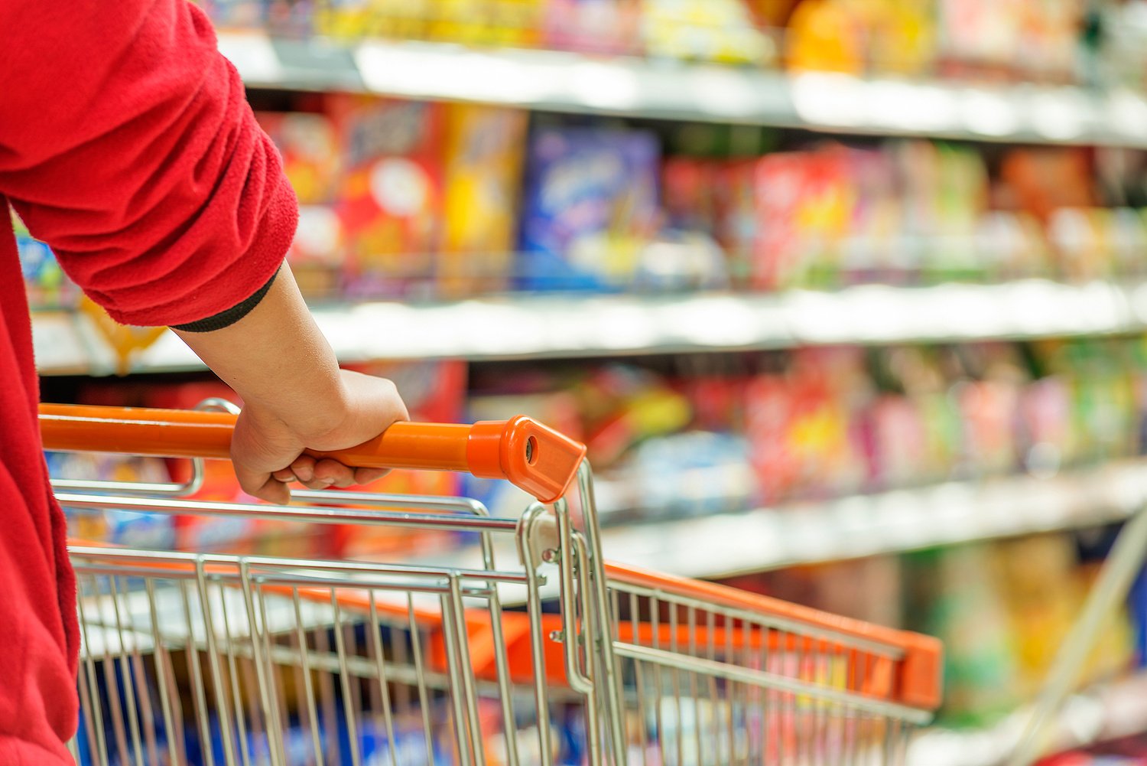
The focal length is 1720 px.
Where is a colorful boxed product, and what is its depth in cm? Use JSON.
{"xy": [389, 190], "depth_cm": 213.4}
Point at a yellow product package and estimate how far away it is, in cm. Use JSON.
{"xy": [479, 197], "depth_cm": 221.6}
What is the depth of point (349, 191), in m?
2.112
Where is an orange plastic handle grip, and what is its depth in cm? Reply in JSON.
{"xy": [385, 451], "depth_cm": 134.5}
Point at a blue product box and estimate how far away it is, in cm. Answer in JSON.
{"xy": [586, 208], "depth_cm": 231.2}
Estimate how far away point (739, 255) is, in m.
2.460
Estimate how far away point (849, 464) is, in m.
2.583
